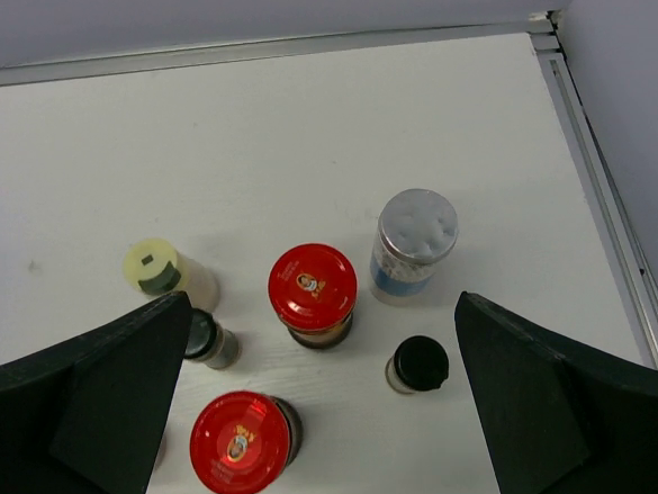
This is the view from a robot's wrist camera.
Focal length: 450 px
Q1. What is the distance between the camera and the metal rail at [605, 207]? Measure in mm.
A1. Around 510 mm

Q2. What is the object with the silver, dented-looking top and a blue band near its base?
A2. A clear container with a silver lid

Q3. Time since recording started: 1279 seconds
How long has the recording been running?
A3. The recording has been running for 1279 seconds.

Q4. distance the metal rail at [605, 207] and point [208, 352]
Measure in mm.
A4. Around 461 mm

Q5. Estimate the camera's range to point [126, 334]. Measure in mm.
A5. Around 103 mm

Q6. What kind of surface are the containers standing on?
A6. A plain white flat surface

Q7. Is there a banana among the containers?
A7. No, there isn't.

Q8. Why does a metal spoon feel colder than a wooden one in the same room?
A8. Metal conducts heat away from your hand faster than wood does.

